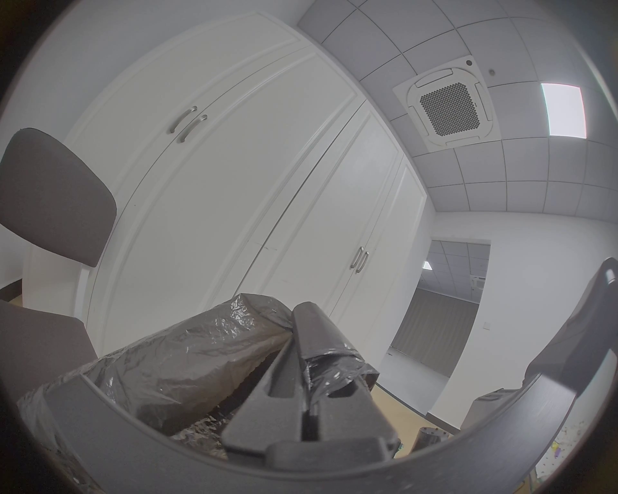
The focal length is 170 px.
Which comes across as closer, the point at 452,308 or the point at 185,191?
the point at 185,191

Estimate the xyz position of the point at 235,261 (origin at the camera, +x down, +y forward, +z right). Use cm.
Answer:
(4.2, 46.4, -21.6)

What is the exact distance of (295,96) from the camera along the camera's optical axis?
490mm

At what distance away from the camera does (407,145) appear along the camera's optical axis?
1.831m

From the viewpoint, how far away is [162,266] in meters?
0.358

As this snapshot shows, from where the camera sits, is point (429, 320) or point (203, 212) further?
point (429, 320)

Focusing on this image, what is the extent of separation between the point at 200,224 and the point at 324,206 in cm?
41.6

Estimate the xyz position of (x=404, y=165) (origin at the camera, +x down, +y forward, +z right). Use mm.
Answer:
(-497, 861, 573)

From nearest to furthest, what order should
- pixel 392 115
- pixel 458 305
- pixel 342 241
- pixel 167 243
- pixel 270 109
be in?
pixel 167 243
pixel 270 109
pixel 342 241
pixel 392 115
pixel 458 305

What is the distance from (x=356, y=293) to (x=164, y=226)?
0.765m

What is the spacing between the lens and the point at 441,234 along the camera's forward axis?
224.0cm

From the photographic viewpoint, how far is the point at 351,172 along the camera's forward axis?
0.651 m

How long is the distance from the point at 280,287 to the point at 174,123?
60.3cm

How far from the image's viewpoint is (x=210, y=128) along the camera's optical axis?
1.232ft

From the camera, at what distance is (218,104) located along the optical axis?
371 millimetres

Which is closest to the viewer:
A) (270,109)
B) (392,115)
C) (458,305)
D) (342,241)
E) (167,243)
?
(167,243)

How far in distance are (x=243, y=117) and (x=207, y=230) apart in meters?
0.365

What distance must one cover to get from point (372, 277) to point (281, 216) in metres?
0.544

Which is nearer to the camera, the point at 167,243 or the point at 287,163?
the point at 167,243

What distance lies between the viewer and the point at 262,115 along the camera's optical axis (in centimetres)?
44.6

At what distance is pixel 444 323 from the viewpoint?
15.261 ft

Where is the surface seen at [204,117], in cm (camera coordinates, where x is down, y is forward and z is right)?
(-37.7, 35.8, -30.3)

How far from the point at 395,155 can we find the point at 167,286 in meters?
1.166
